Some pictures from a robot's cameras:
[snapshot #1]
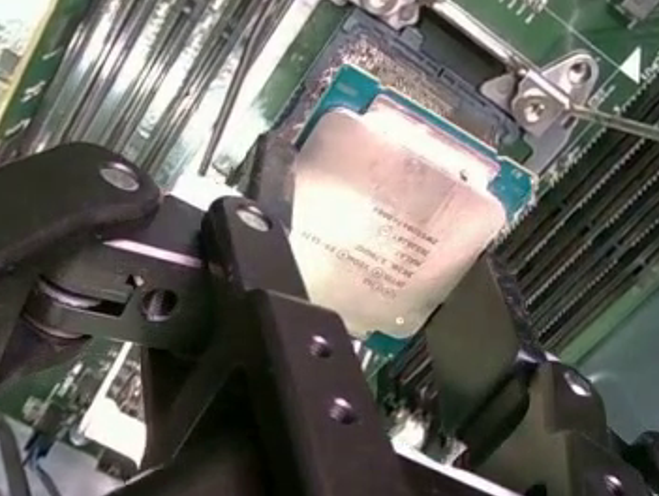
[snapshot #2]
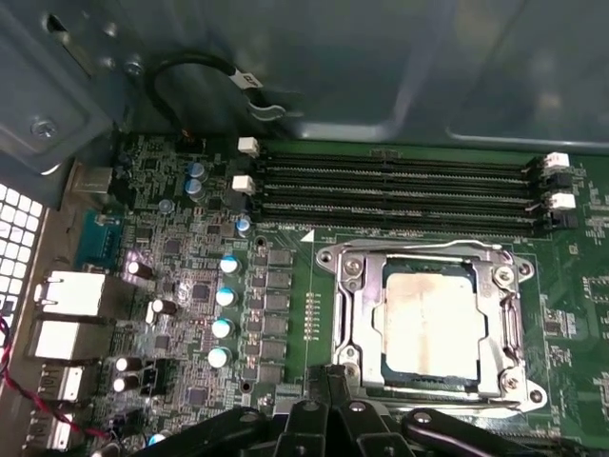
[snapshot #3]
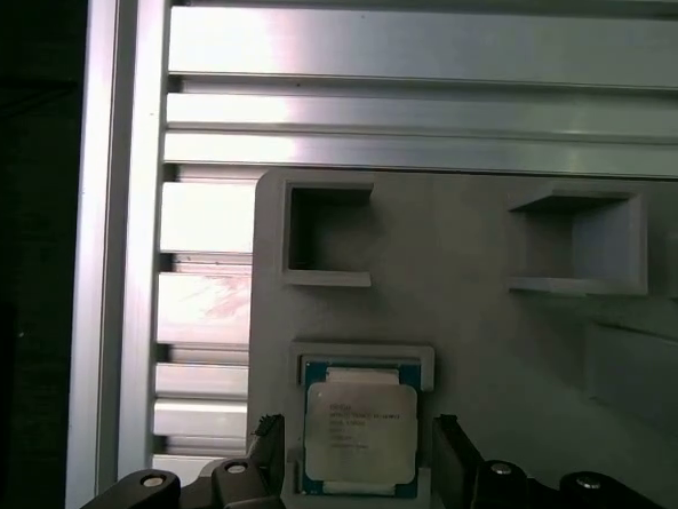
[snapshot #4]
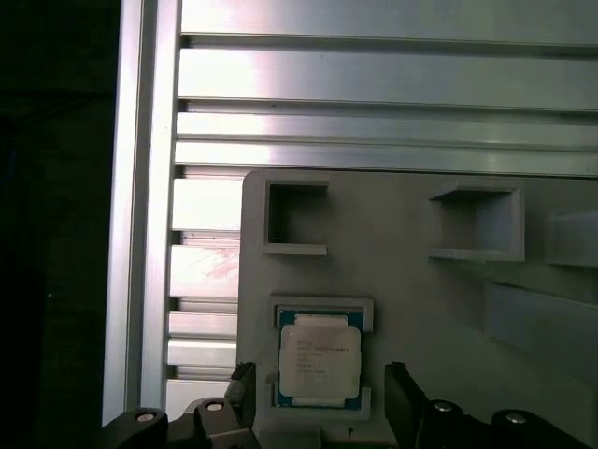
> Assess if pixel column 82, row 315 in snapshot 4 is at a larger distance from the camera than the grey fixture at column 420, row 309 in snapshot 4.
Yes.
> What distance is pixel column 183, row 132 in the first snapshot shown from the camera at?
0.191 m.
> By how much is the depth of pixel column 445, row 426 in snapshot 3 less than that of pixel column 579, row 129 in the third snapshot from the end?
0.036 m.
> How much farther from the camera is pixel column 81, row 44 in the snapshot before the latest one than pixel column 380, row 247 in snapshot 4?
0.824 m.
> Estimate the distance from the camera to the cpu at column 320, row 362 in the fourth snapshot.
0.195 m.
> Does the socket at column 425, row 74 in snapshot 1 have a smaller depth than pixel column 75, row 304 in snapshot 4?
Yes.
